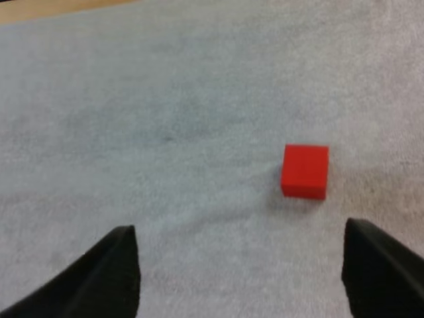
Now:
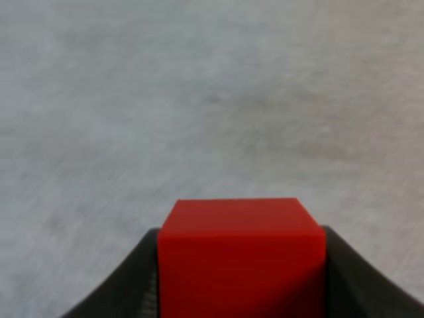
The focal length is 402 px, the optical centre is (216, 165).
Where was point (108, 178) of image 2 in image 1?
[88, 219]
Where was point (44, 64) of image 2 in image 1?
[40, 149]
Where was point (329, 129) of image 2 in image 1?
[248, 144]
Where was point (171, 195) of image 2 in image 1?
[135, 222]
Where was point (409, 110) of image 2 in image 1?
[308, 116]
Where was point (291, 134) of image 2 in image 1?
[220, 155]
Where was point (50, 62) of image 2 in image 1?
[44, 147]
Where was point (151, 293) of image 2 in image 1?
on the gripper
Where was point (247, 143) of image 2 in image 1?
[188, 169]
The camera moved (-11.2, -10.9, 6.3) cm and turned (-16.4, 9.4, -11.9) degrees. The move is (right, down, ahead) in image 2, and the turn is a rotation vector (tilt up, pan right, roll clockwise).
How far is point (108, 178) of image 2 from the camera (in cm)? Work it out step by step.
In image 1: (88, 219)
Lens distortion: small
With the camera's turn undone = (88, 219) rotated by (16.4, -9.4, 11.9) degrees = (12, 66)
Parallax in y = 66 − 178 = -112 px
Pixels from centre = 66 − 165 = -99 px
Depth = (focal length × move down − pixels from centre × move ahead) ÷ parallax = (402 × (-10.9) − (-99) × 6.3) ÷ (-112) = (-4381.8 − (-623.7)) ÷ (-112) = -3758.1 ÷ (-112) = 33.6 cm
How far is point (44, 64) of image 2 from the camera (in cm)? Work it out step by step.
In image 1: (40, 149)
Lens distortion: small
With the camera's turn undone = (40, 149) rotated by (16.4, -9.4, 11.9) degrees = (-41, -29)
Parallax in y = -29 − 64 = -93 px
Pixels from centre = -29 − 165 = -194 px
Depth = (focal length × move down − pixels from centre × move ahead) ÷ parallax = (402 × (-10.9) − (-194) × 6.3) ÷ (-93) = (-4381.8 − (-1222.2)) ÷ (-93) = -3159.6 ÷ (-93) = 34.0 cm
